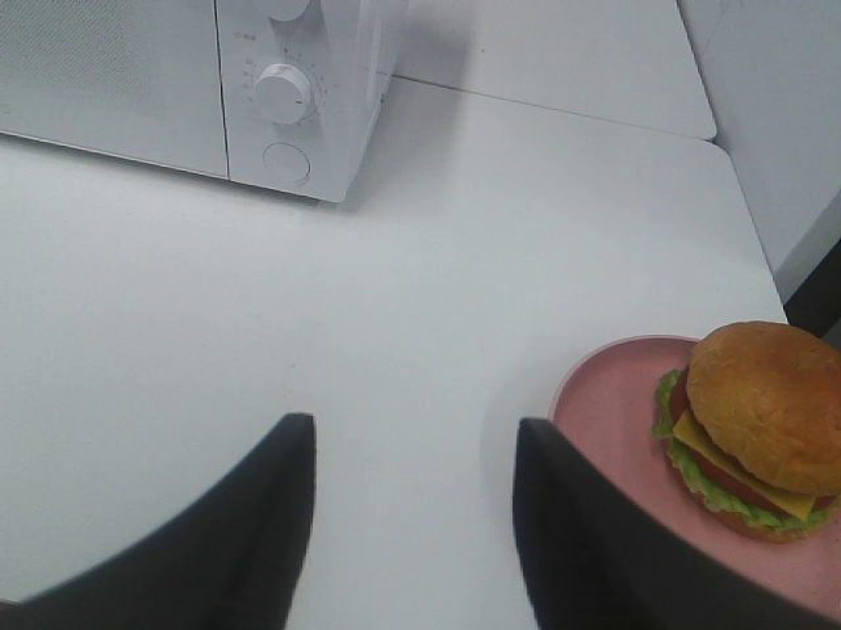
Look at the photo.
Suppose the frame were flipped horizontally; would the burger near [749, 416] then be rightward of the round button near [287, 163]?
no
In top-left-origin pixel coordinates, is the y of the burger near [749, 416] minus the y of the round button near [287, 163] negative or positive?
positive
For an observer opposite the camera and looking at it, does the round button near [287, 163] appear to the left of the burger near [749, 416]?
no
